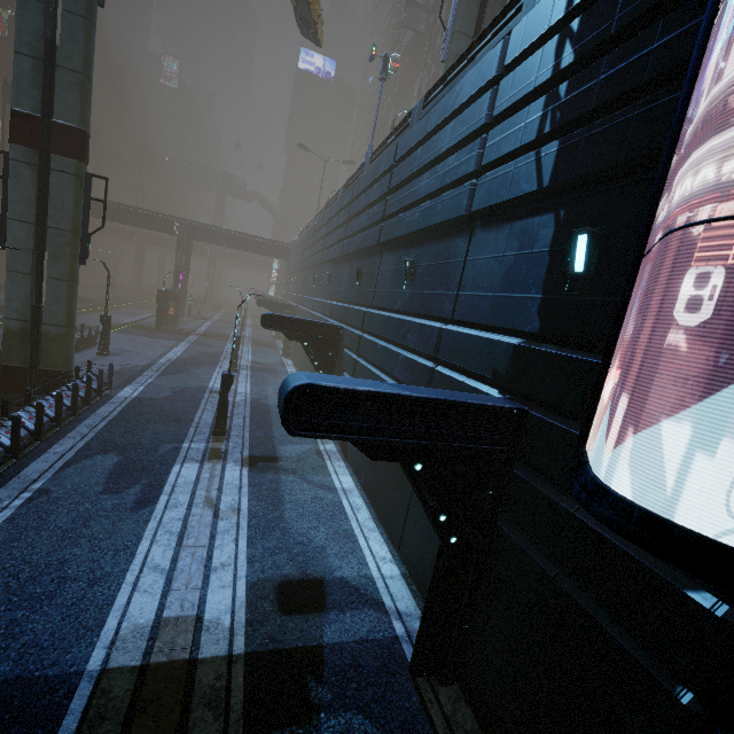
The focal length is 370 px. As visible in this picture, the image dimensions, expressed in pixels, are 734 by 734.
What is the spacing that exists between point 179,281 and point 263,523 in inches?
1587

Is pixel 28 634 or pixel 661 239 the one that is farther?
pixel 28 634

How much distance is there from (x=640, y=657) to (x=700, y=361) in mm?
3100

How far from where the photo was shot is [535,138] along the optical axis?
245 inches

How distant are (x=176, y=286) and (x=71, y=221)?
102ft

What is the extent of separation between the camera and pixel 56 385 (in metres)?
14.6

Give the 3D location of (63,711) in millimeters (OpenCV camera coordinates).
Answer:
(-4017, 4563, 4859)

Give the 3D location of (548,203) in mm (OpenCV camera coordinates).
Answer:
(2976, -2675, 6008)

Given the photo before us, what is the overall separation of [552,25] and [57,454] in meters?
15.5

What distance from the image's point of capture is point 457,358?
7562 mm

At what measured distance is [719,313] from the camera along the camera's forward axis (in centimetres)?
363

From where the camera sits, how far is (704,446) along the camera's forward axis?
342cm

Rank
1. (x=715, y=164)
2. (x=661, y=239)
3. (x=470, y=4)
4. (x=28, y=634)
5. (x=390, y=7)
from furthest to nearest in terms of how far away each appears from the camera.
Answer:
(x=390, y=7)
(x=470, y=4)
(x=28, y=634)
(x=715, y=164)
(x=661, y=239)

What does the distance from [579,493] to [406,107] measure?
220ft

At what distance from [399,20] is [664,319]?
235 feet

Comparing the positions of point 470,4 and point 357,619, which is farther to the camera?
point 470,4

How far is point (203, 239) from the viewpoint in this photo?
45.6 metres

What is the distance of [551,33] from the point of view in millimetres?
6293

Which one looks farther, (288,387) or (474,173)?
(474,173)

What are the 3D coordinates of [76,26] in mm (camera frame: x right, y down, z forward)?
(-9995, -11691, 12617)

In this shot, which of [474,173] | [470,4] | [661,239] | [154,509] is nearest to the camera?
[661,239]

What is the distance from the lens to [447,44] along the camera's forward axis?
16.5 meters

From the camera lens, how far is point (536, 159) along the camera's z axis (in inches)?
241
